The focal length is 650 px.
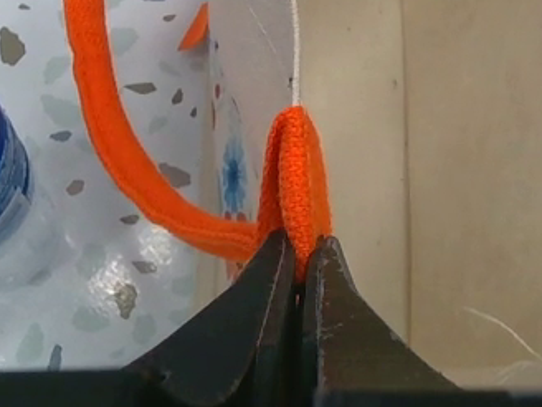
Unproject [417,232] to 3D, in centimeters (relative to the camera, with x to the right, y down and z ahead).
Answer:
(9.1, 1.8, 39.5)

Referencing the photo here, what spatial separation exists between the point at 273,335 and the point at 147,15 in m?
0.36

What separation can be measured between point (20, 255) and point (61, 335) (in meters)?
0.07

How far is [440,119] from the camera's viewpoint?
0.38 metres

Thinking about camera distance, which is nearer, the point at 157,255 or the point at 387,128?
the point at 157,255

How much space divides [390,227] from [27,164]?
22.3cm

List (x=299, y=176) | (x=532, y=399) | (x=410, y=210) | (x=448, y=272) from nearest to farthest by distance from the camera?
(x=532, y=399)
(x=299, y=176)
(x=448, y=272)
(x=410, y=210)

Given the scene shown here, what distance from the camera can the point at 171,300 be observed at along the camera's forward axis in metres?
0.37

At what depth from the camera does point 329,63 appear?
0.42 m

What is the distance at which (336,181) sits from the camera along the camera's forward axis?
404mm

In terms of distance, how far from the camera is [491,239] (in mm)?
321

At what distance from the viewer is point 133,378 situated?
37mm

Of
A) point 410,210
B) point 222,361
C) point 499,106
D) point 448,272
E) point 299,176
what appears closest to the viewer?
point 222,361

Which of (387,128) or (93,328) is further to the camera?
(387,128)

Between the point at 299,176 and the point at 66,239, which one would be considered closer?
the point at 299,176

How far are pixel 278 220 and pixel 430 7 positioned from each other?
30.1 centimetres

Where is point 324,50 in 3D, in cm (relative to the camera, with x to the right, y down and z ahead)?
(3.6, -10.2, 42.1)

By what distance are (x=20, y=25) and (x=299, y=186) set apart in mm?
322

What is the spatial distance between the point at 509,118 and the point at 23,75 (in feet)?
0.91

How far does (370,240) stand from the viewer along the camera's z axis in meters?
0.40

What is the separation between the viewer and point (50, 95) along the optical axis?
15.29 inches

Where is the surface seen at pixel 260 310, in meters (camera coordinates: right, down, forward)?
(-0.001, 0.016, 0.099)

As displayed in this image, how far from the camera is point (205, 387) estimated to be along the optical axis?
0.07 meters
